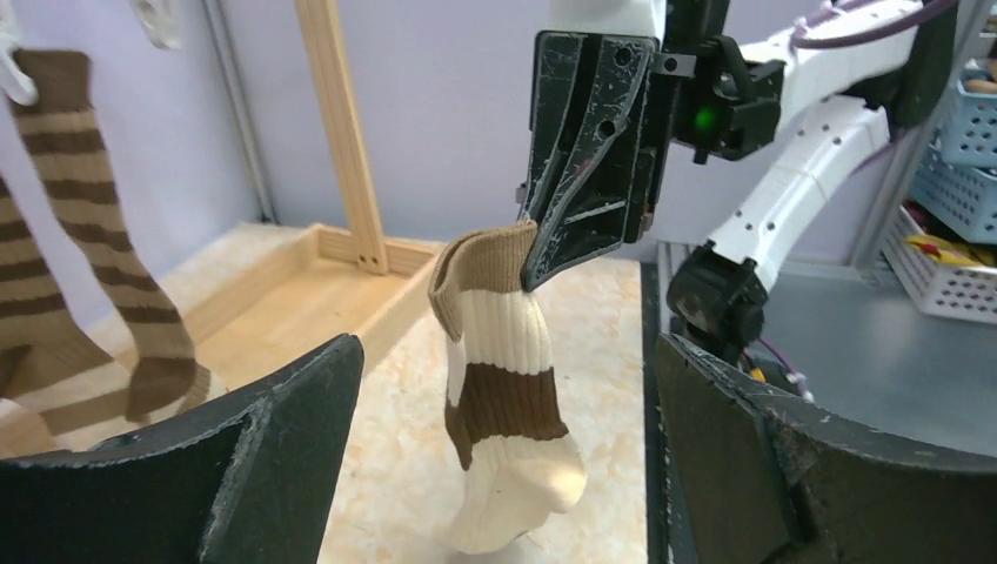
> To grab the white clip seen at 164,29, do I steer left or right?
The white clip seen at 164,29? left.
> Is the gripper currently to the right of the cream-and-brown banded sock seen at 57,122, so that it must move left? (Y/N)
Y
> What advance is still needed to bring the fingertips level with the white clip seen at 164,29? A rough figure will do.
It's 20 cm.
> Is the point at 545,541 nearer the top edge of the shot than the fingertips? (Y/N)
N.
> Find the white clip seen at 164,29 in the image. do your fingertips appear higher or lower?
The fingertips are lower in the image.
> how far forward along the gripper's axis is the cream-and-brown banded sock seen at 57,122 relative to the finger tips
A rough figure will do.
13 cm or so.
